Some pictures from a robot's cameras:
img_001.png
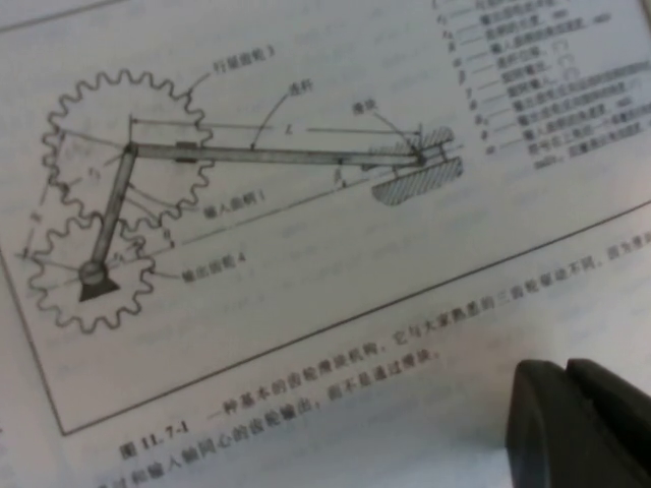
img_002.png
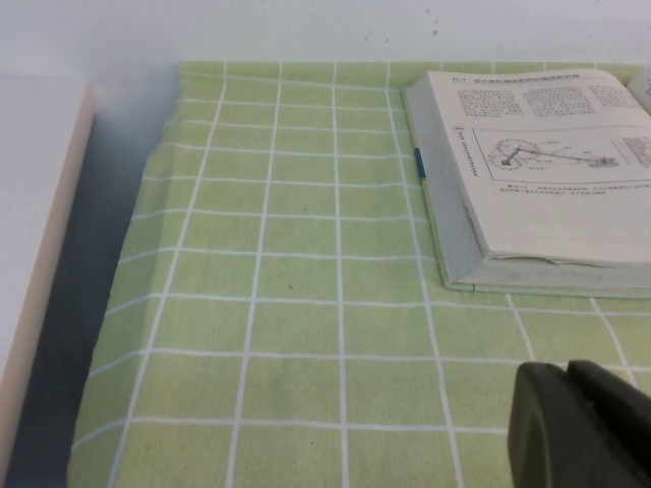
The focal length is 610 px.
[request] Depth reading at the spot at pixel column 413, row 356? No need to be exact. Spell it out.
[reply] three hundred twenty millimetres
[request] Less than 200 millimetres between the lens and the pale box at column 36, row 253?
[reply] nope
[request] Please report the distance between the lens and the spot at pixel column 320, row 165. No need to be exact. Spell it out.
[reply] four hundred sixty-four millimetres
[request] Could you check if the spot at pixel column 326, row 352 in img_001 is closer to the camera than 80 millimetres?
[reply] nope
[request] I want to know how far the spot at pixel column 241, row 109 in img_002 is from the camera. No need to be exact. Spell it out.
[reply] five hundred twenty-eight millimetres
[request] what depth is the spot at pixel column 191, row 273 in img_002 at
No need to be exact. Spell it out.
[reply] three hundred sixty-one millimetres
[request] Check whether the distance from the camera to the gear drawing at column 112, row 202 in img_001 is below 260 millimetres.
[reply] yep
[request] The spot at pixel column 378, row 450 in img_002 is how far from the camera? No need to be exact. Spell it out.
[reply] two hundred seventy-six millimetres
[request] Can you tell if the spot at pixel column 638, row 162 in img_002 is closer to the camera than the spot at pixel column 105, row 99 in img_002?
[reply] yep
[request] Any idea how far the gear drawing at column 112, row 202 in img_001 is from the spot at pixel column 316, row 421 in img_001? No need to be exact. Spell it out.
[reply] fifty-eight millimetres
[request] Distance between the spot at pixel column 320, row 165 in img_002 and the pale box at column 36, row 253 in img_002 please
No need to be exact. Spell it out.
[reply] two hundred three millimetres
